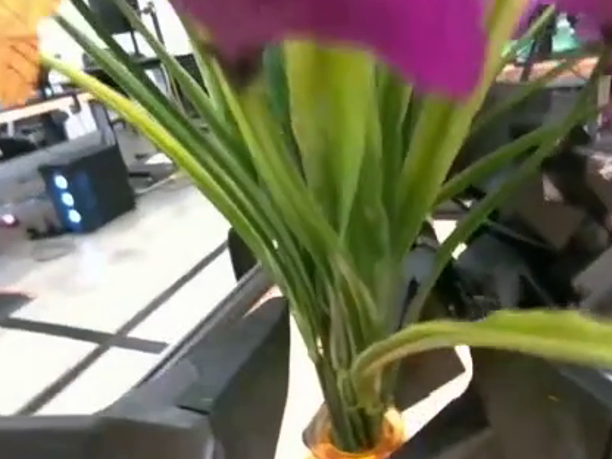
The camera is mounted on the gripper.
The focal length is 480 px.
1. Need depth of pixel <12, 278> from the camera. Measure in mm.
2905 mm
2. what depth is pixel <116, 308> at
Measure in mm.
2394 mm
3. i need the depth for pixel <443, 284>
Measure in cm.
17.2 cm
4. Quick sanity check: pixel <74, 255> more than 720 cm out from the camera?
No
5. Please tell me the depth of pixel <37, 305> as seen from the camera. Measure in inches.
100.2 in
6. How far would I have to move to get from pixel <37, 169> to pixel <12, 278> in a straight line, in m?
0.738 m
